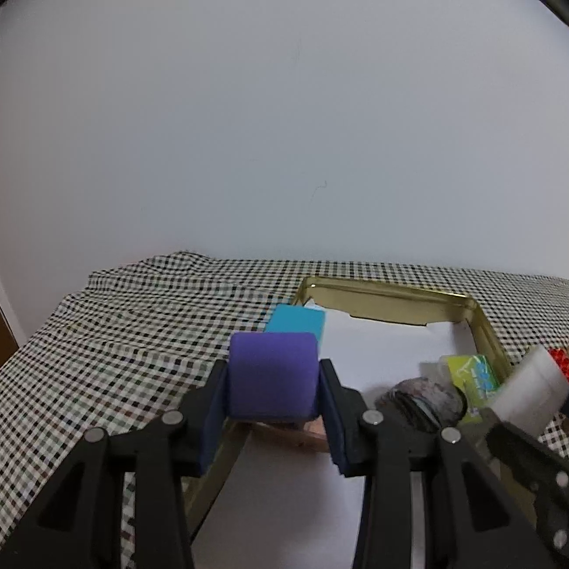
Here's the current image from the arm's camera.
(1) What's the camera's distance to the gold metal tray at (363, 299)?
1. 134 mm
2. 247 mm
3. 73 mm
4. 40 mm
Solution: 2.
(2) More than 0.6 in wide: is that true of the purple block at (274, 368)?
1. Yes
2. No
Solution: 1.
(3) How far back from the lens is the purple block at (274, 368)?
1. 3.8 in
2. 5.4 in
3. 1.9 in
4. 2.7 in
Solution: 1.
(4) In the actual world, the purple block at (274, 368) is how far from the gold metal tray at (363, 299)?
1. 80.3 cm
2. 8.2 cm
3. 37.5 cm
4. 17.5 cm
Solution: 4.
